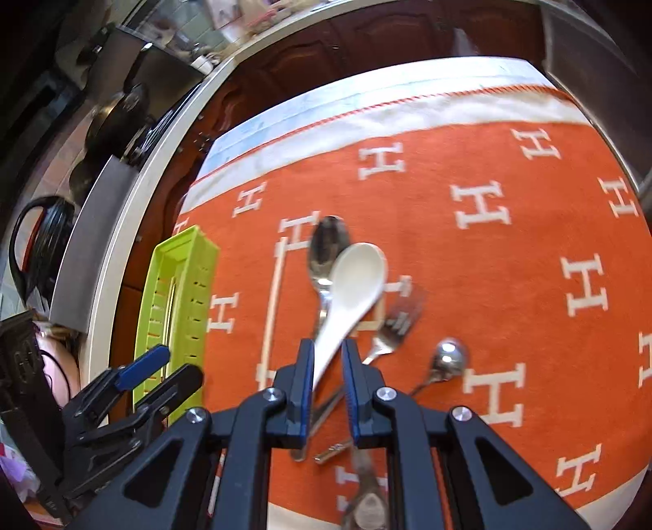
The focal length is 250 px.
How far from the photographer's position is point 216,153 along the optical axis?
43.4 centimetres

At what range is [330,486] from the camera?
149mm

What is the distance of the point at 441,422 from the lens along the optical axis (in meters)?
0.066

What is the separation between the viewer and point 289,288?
0.746 feet

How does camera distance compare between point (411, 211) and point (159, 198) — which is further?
point (159, 198)

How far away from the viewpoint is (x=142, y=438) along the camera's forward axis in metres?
0.080

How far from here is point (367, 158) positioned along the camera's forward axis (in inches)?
9.30

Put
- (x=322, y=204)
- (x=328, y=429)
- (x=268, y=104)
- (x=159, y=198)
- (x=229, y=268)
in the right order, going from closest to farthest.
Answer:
(x=328, y=429) → (x=322, y=204) → (x=229, y=268) → (x=159, y=198) → (x=268, y=104)

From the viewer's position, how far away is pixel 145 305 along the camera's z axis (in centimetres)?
28.2

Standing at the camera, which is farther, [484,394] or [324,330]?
[324,330]

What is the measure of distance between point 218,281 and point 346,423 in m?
0.213

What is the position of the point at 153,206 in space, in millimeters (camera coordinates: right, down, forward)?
(-353, -152, 400)

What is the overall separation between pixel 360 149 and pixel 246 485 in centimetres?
28.4

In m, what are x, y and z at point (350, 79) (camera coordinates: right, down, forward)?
(0.040, -0.346, 0.324)

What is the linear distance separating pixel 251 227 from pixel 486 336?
0.263m

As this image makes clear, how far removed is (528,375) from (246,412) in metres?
0.171

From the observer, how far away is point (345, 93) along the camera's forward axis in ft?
1.014
